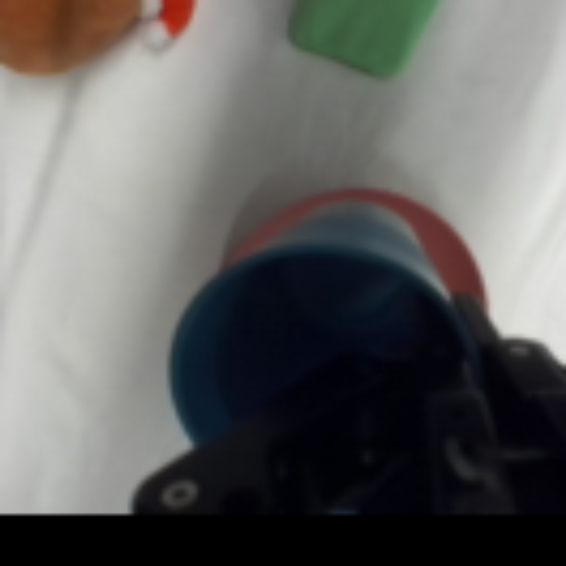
Let me know the depth of the bowl seen at column 443, row 250. Roughly is fine.

Around 0.33 metres.

What distance separates point column 426, row 113 from the camera? Roughly is fine.

Around 0.35 metres.

Tell me how far into the scene point column 370, row 2 sits, measured from the camera. Roughly is fine.

Around 0.30 metres.

camera to point column 105, row 199 distance pls
Roughly is fine.

Around 0.35 metres.

For the log: distance between the bowl seen at column 443, row 250 and point column 2, row 358? Roughly is fine.

Around 0.29 metres.

Quick one: depth of point column 10, row 165? Roughly is fine.

Around 0.34 metres.

